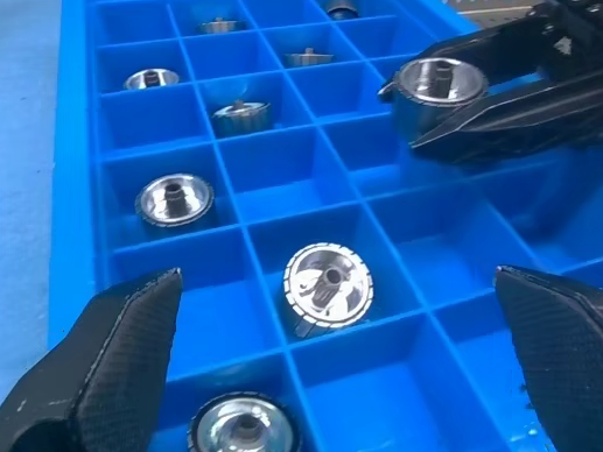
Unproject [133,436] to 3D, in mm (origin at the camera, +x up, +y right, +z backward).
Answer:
(-35, -28, -73)

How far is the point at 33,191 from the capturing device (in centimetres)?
25.8

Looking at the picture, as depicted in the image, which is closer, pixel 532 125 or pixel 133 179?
pixel 532 125

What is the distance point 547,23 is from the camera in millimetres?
212

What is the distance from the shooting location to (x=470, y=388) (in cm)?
15.0

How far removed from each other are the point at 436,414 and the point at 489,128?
0.359 feet

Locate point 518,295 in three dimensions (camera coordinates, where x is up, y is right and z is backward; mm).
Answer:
(-15, 45, -96)

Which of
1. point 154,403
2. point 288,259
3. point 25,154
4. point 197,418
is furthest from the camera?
point 25,154

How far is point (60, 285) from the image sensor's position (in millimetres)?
147

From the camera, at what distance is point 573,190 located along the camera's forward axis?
0.22 meters

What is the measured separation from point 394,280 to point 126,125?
171 millimetres

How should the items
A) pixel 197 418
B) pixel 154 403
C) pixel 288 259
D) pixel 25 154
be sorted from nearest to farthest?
pixel 154 403 → pixel 197 418 → pixel 288 259 → pixel 25 154

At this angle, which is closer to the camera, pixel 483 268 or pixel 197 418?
pixel 197 418

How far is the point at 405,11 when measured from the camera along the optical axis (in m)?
0.32

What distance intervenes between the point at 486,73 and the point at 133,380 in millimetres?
218

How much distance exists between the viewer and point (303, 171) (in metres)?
0.25

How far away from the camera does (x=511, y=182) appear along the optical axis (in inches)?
8.68

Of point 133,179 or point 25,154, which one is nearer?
point 133,179

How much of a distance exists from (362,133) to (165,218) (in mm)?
111

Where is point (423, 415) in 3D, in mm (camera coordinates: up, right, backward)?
(-72, 47, -173)

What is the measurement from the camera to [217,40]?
0.29 m

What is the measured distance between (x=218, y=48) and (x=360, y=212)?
167 mm

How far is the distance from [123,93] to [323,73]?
0.12 meters
